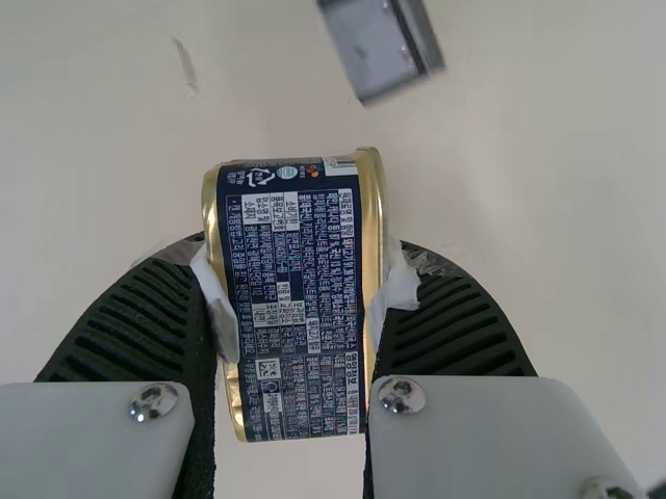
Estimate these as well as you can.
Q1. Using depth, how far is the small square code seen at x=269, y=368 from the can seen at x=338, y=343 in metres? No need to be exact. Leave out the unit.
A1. 0.02

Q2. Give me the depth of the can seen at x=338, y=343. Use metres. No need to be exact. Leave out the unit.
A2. 0.11

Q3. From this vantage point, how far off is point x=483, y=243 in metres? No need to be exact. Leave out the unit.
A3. 0.24

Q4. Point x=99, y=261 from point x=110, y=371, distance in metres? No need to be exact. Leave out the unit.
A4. 0.14

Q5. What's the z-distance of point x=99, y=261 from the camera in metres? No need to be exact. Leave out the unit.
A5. 0.20

